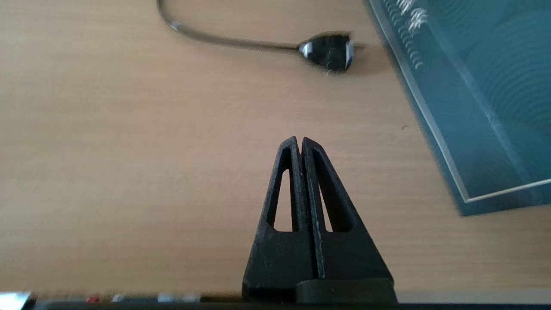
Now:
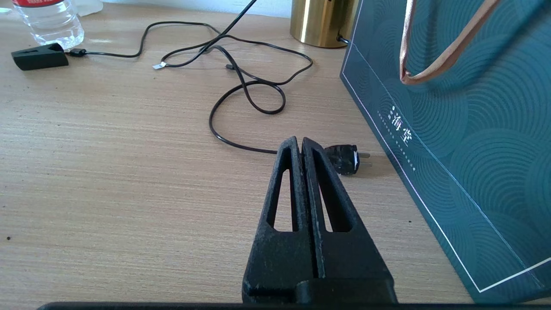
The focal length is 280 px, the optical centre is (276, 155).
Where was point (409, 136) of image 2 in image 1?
[417, 22]
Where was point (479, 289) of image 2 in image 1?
[467, 198]
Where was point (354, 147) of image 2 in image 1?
[346, 38]
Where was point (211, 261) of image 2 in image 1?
[180, 183]
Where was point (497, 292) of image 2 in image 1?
[486, 202]
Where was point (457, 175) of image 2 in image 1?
[473, 75]
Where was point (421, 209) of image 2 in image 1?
[418, 112]
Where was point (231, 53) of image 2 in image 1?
out of view
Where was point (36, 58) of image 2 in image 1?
out of view
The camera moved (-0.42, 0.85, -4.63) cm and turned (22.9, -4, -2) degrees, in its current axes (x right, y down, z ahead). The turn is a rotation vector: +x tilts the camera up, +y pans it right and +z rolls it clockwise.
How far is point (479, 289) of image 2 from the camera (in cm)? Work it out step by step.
Same point in image 1: (467, 198)
Lens distortion: small
Corrected for the turn = (467, 198) rotated by (-22.9, 4, 2) degrees = (530, 344)
Parallax in y = 344 - 289 = 55 px
Pixels from centre = 344 - 155 = 189 px
Depth = (focal length * move down - pixels from centre * move ahead) / parallax = (280 * 0.85 - 189 * (-4.63)) / 55 = (238 - (-875.07)) / 55 = 1113.07 / 55 = 20.2 cm
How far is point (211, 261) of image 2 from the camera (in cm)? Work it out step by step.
Same point in image 1: (180, 183)
Lens distortion: small
Corrected for the turn = (180, 183) rotated by (-22.9, 4, 2) degrees = (188, 302)
Parallax in y = 302 - 261 = 41 px
Pixels from centre = 302 - 155 = 147 px
Depth = (focal length * move down - pixels from centre * move ahead) / parallax = (280 * 0.85 - 147 * (-4.63)) / 41 = (238 - (-680.61)) / 41 = 918.61 / 41 = 22.4 cm
